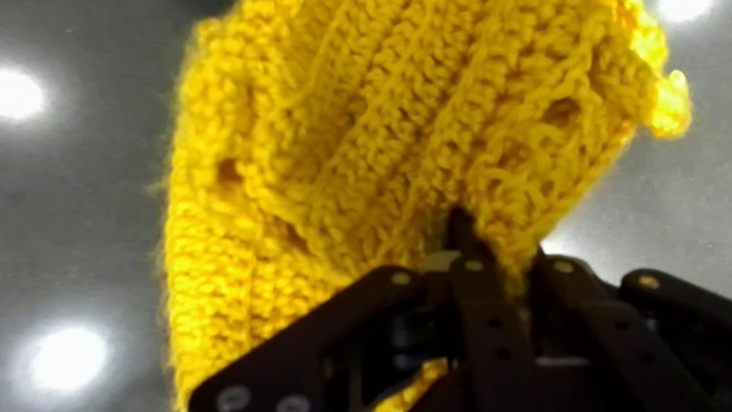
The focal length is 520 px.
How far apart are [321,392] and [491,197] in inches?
2.86

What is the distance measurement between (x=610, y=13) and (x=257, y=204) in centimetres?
11.1

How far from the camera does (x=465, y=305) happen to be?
104mm

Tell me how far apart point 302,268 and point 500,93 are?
7.8cm

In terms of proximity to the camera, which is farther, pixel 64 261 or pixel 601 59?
pixel 64 261

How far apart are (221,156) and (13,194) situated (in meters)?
0.100

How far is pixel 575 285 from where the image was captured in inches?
4.64

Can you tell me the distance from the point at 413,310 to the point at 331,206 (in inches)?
1.96

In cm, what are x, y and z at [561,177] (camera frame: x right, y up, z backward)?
(5.1, 0.7, -13.0)

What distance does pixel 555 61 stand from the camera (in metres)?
0.133

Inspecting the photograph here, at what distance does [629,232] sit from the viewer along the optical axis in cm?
19.5

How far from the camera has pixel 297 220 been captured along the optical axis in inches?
5.99

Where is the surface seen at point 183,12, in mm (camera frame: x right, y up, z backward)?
(-67, 72, -194)

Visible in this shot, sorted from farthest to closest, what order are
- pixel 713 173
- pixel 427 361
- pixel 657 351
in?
1. pixel 713 173
2. pixel 427 361
3. pixel 657 351

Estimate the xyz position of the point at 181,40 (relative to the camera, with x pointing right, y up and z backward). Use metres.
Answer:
(-0.068, 0.061, -0.195)

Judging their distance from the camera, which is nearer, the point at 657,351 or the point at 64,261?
the point at 657,351

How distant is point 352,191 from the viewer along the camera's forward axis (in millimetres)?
155

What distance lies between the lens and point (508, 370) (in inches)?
3.28

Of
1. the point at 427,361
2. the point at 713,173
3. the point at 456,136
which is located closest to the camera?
the point at 427,361

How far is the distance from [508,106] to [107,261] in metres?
0.154

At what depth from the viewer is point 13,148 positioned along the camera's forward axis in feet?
0.649

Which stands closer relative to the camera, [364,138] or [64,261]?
[364,138]

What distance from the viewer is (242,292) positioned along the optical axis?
160 mm
